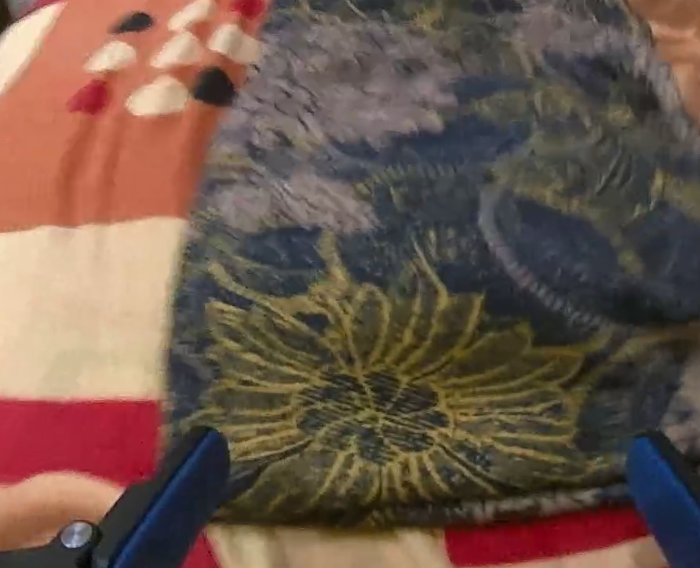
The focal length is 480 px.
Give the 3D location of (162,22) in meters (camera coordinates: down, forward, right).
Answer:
(-0.178, 0.280, -0.136)

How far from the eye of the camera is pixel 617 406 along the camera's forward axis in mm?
122

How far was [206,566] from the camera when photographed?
11.9cm

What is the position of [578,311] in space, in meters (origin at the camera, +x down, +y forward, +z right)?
(0.008, 0.126, 0.065)

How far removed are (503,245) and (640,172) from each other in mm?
71

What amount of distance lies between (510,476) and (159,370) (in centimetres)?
12.2

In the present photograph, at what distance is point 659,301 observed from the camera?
0.13 m

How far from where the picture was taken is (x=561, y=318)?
0.13 meters

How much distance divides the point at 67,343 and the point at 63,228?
0.200 ft

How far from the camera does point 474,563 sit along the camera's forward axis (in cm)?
11.5

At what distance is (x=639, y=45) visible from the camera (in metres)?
0.20

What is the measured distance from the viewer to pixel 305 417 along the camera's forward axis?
13.1 centimetres

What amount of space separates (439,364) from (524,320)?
2.7cm

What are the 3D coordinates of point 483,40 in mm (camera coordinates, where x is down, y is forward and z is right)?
(-124, 215, 63)

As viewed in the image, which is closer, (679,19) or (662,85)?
(662,85)

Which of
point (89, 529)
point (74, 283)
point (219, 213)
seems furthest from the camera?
point (74, 283)

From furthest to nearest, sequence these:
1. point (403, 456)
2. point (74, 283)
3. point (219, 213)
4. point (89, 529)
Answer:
point (74, 283)
point (219, 213)
point (403, 456)
point (89, 529)

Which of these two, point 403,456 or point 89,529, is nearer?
point 89,529

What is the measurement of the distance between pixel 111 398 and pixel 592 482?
0.16 meters

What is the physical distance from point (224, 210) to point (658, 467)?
0.14m

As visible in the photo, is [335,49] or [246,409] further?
[335,49]

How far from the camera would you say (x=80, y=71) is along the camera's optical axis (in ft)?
0.86

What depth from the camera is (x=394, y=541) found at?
0.12 metres
